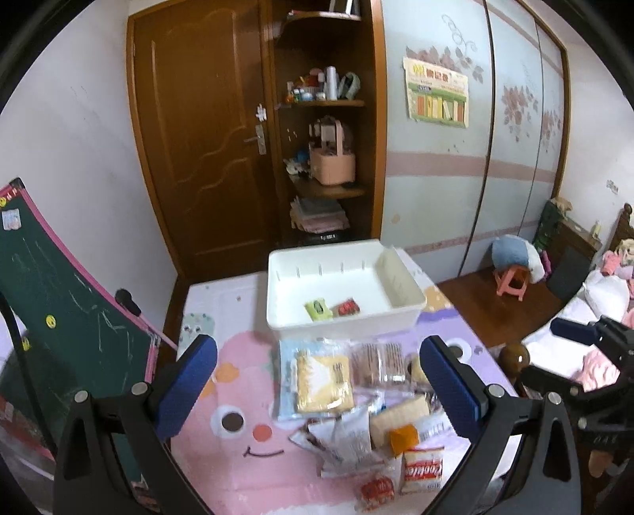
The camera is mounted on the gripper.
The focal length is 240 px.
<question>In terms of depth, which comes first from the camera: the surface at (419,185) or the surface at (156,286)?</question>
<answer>the surface at (419,185)</answer>
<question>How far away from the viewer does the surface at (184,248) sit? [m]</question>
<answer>~1.61m</answer>
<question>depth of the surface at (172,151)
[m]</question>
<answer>~1.21m</answer>
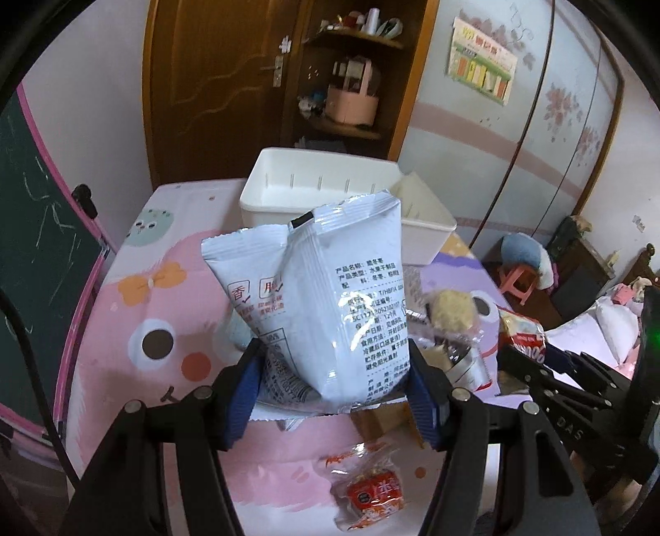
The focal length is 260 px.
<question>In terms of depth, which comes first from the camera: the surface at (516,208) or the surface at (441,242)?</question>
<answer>the surface at (441,242)</answer>
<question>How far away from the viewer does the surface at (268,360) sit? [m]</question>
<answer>~0.10m</answer>
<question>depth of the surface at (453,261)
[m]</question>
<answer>~0.44m</answer>
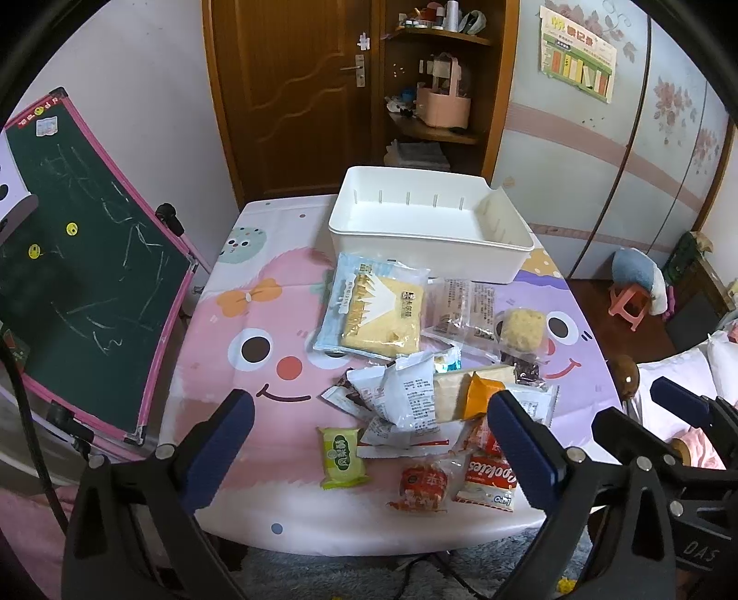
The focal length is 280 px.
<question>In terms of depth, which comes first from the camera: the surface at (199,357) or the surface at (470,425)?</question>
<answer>the surface at (470,425)</answer>
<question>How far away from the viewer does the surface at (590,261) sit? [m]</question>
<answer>~1.30m</answer>
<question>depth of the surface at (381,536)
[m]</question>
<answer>~0.22m</answer>
